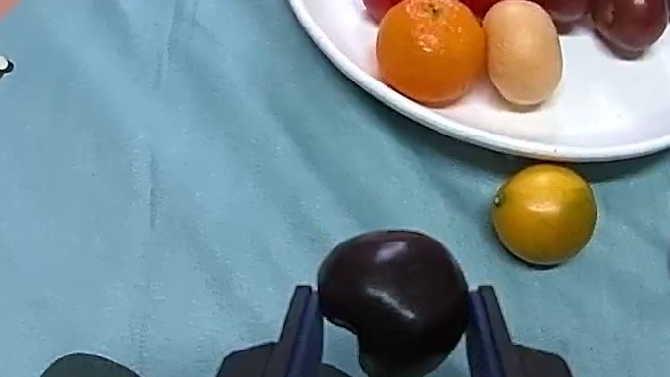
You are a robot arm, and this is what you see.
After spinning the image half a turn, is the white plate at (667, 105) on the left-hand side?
yes
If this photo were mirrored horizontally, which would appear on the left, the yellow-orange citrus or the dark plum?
the yellow-orange citrus
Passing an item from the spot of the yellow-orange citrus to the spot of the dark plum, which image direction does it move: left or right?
left
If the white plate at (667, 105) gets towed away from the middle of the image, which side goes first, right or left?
right
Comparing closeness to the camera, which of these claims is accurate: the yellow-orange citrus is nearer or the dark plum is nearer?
the dark plum is nearer
